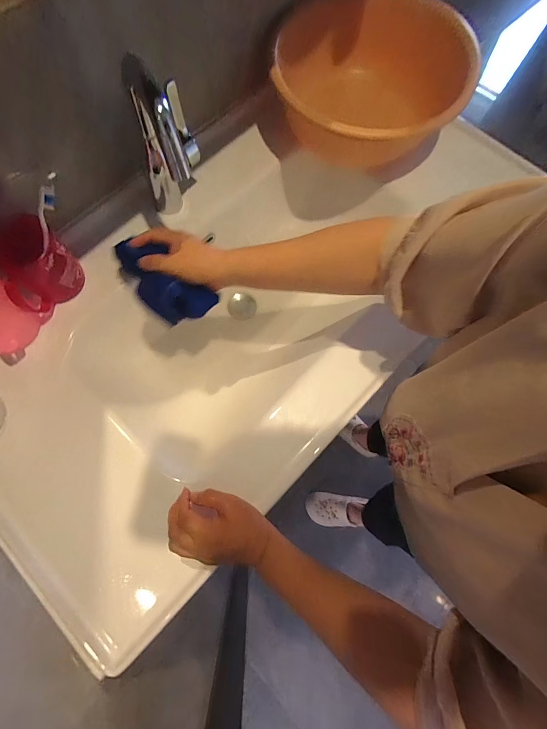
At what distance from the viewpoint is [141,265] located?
406 millimetres

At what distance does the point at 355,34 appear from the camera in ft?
1.930

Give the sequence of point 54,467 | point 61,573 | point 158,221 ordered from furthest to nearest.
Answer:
point 158,221 → point 54,467 → point 61,573

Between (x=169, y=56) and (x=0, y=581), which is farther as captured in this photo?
(x=169, y=56)

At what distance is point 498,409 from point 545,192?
0.163 metres

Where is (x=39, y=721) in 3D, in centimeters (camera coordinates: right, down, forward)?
(-21.0, 31.6, 26.2)

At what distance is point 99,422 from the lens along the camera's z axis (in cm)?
49.7

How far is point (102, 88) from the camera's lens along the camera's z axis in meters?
0.425

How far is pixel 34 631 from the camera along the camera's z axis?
1.029ft

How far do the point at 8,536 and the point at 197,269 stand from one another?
40.9 centimetres

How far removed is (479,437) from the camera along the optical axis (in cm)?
25.8

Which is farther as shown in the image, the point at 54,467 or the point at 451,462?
the point at 54,467

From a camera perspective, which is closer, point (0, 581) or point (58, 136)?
point (0, 581)

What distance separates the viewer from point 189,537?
341 millimetres

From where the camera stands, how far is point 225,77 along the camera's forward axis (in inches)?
25.38

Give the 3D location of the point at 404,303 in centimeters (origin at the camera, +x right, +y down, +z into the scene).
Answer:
(14.1, -6.8, 36.7)

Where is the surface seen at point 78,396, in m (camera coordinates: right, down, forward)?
(-0.316, 0.051, 0.485)

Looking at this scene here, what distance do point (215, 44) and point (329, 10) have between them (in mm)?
199

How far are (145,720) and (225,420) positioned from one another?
1.259ft

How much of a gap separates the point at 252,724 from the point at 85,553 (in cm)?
102.1

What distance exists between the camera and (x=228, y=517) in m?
0.356

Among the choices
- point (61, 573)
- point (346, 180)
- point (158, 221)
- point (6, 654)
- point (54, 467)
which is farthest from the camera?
point (346, 180)

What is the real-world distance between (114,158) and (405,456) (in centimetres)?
62.5
